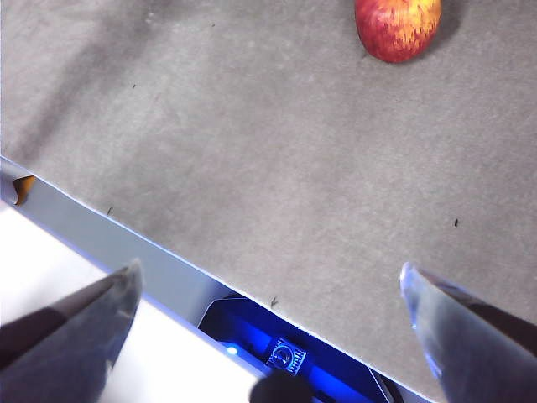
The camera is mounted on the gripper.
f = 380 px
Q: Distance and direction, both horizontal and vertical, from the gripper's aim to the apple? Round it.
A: Right: 10 centimetres; up: 9 centimetres
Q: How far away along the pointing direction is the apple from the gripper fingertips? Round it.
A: Approx. 22 centimetres
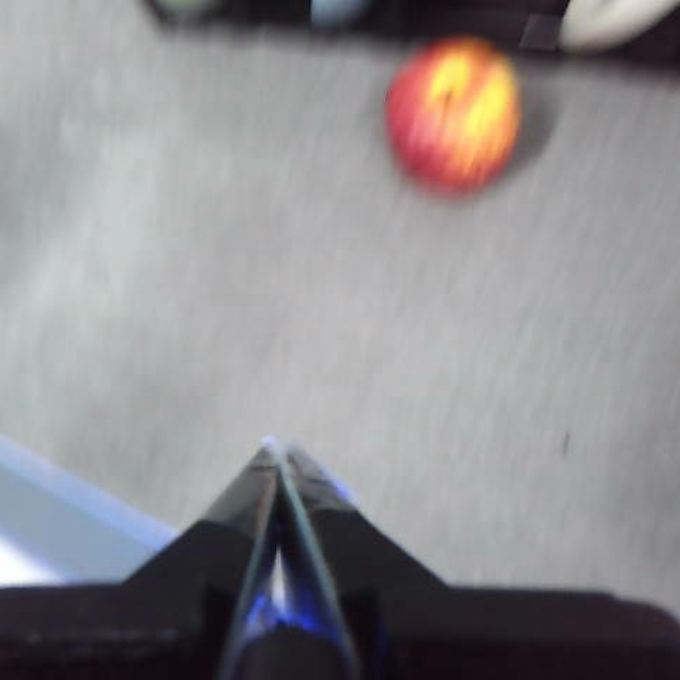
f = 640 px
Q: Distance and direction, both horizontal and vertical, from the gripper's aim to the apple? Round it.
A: Right: 9 centimetres; up: 6 centimetres
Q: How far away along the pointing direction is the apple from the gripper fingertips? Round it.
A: Approx. 23 centimetres
